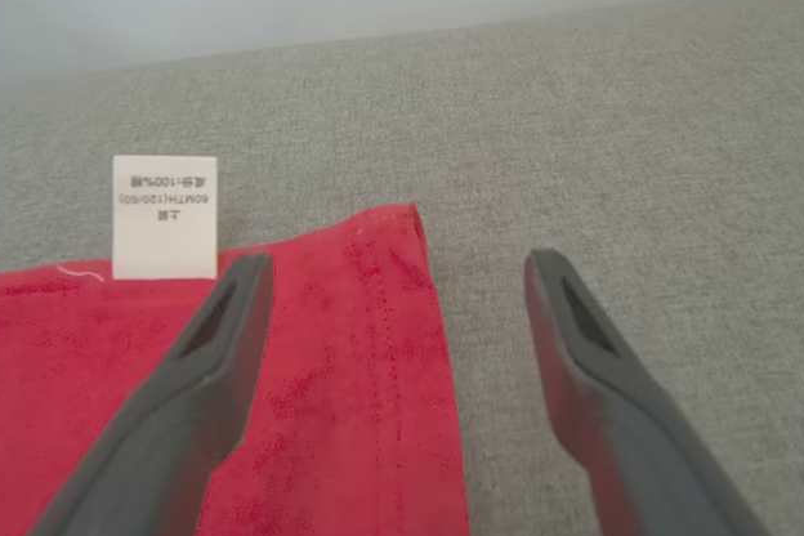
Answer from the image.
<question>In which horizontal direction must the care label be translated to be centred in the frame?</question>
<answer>Right.</answer>
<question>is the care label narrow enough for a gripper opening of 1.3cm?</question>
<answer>No.</answer>
